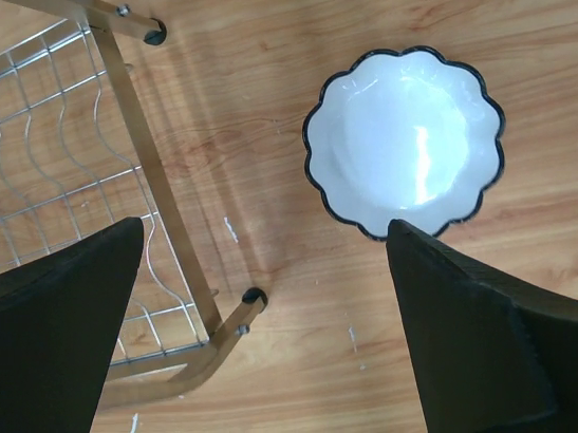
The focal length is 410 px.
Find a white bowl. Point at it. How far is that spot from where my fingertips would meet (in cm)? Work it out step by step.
Where the fingertips would meet: at (263, 230), depth ≈ 14.9 cm
White bowl: at (403, 129), depth ≈ 32.6 cm
Ahead = object depth - fingertip depth = 32.6 - 14.9 = 17.7 cm
Right of the fingertips ≈ 10.3 cm
Down from the fingertips ≈ -5.7 cm
Total distance = √(ahead² + right² + down²) = √(17.7² + 10.3² + (-5.7)²) = 21.3 cm
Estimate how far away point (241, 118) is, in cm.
36.6
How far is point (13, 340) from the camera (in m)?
0.078
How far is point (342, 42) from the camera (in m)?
0.339
